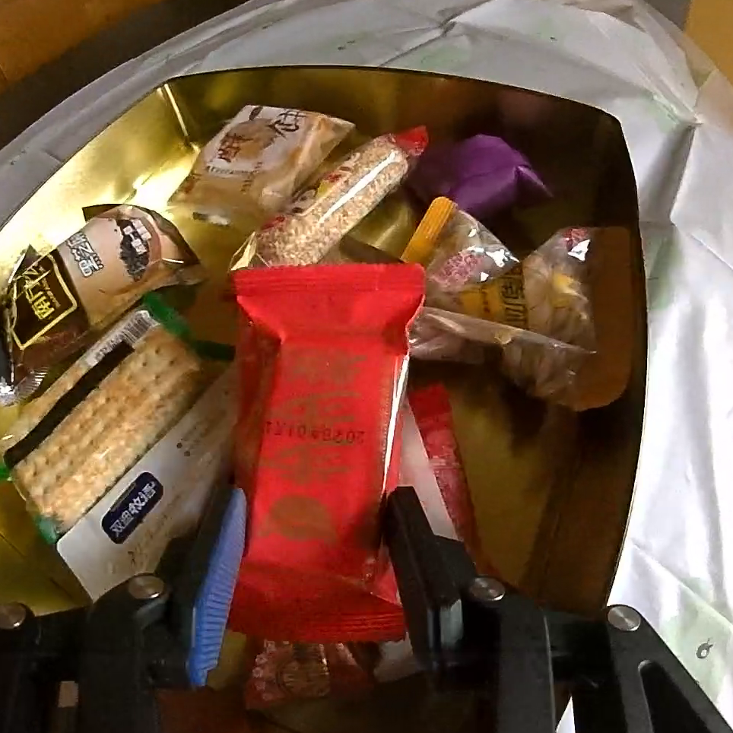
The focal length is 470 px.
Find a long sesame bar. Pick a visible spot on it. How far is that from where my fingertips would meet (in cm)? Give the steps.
Where the fingertips would meet: pixel (317, 504), depth ≈ 12.9 cm
Long sesame bar: pixel (341, 195), depth ≈ 17.9 cm
Ahead = object depth − fingertip depth = 17.9 − 12.9 = 5.0 cm
Right of the fingertips ≈ 1.0 cm
Down from the fingertips ≈ -11.0 cm
Total distance = √(ahead² + right² + down²) = √(5.0² + 1.0² + (-11.0)²) = 12.1 cm
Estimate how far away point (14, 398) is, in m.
0.189
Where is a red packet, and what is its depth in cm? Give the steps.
Location: (326, 445)
Edge pixels: (235, 452), (397, 454)
Size in the image = √((397 − 235)² + (454 − 452)²) = 162 px
Actual size ≈ 4.4 cm
Depth = focal length × actual size / size in the image = 470 × 4.4 / 162 = 12.8 cm
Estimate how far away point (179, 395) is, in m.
0.167
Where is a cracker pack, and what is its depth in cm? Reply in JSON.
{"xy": [113, 423], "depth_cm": 15.8}
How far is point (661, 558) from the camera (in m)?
0.120
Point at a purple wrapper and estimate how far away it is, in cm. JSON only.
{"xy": [478, 172], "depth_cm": 17.5}
